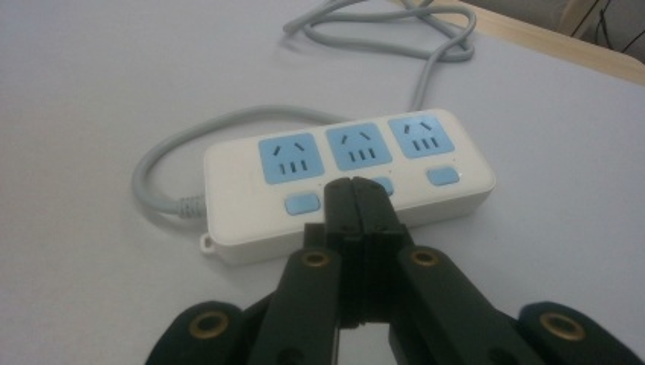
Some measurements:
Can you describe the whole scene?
A white power strip with three blue socket panels and blue switches lies on a pale table, with its grey cord looping behind it. A dark gripper with brass-coloured rings at its joints reaches in from the bottom of the view. A light wood-coloured edge and some dark wires show at the top right.
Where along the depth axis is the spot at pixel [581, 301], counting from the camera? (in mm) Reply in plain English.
The spot at pixel [581, 301] sits 184 mm from the camera.
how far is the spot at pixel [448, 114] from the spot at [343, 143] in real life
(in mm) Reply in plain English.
The spot at pixel [448, 114] lies at a distance from the spot at [343, 143] of about 78 mm.
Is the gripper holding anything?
No, it looks closed and empty.
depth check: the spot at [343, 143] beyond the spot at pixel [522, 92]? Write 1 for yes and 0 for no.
0
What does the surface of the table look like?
It is a plain, pale grey surface with no clear pattern.
